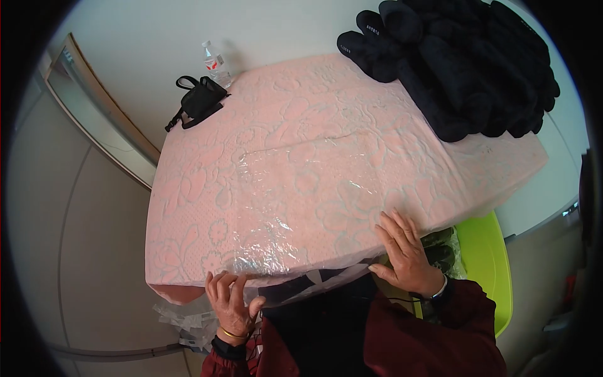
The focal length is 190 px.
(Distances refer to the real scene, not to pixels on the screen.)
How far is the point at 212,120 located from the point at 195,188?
0.26 metres

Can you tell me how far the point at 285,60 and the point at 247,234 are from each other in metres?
0.75

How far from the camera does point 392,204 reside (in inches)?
14.20

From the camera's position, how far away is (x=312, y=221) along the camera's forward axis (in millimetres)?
369

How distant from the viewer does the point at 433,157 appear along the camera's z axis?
1.272ft

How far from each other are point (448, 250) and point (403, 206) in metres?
0.69

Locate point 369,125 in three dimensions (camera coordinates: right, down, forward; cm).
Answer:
(17.9, -18.7, 45.7)

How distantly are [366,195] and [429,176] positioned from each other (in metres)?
0.17

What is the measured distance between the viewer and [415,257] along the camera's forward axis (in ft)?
0.89

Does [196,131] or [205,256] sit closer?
[205,256]

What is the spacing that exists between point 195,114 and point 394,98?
680 mm

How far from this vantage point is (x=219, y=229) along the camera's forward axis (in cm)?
38.9

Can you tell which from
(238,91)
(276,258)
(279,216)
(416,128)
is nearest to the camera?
(276,258)

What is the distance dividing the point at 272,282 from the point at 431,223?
394 mm

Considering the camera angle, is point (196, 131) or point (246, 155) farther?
point (196, 131)

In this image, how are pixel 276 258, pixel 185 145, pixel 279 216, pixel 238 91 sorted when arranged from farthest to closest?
1. pixel 238 91
2. pixel 185 145
3. pixel 279 216
4. pixel 276 258

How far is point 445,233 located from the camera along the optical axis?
0.75 meters

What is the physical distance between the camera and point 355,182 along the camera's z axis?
0.39 m

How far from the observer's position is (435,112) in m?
0.37

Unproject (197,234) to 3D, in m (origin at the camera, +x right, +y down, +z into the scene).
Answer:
(-0.235, 0.086, 0.392)

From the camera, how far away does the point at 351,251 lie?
0.34 metres

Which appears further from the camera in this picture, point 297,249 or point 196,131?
point 196,131

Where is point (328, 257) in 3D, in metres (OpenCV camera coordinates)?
(0.052, 0.109, 0.338)
